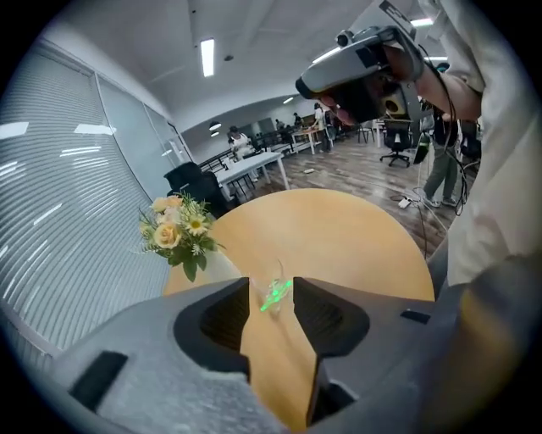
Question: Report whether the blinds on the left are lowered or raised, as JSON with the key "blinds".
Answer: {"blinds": "lowered"}

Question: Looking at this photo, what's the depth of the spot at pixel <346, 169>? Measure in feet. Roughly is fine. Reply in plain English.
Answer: I'd say 8 ft.

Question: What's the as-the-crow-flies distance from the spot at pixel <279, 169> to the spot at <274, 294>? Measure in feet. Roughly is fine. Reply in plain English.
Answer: Straight line: 12 ft.

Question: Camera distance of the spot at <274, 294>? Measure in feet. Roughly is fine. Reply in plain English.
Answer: I'd say 1 ft.

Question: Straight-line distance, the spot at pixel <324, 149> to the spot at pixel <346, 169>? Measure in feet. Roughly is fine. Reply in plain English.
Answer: About 6 ft apart.

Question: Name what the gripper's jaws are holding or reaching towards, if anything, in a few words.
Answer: A small clear object with green markings, between the jaws

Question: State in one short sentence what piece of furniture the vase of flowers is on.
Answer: The vase of flowers is on a round wooden table.

